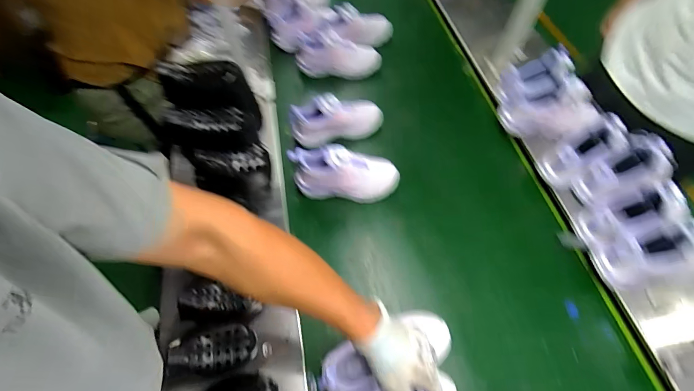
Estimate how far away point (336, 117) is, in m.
0.774
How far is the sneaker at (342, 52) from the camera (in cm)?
95.0
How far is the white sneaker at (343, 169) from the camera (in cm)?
71.8
